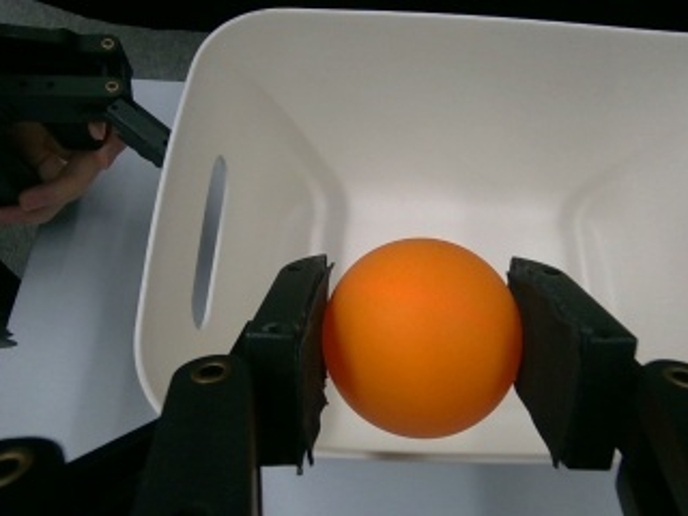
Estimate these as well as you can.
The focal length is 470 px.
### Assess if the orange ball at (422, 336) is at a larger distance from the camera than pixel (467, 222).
no

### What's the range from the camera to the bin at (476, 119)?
Estimated at 26.4 cm.

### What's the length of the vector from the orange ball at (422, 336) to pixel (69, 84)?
It's about 20.3 cm.

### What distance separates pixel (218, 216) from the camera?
Looks like 33.4 cm.

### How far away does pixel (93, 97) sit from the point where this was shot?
Looks like 20.3 cm.

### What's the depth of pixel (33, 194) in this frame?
I'd estimate 25.1 cm.

